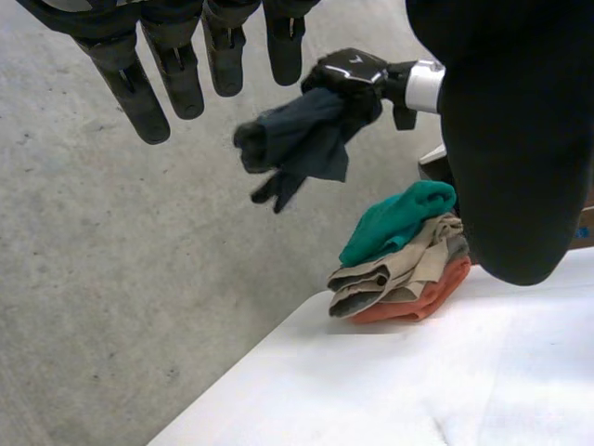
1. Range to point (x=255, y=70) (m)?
1.070 metres
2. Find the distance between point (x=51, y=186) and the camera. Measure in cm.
63.1 centimetres
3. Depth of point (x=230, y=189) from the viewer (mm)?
907 millimetres
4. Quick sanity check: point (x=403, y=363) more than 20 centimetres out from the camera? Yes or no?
yes
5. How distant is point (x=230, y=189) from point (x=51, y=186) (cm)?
38.2 centimetres
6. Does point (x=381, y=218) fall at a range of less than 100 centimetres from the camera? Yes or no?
yes
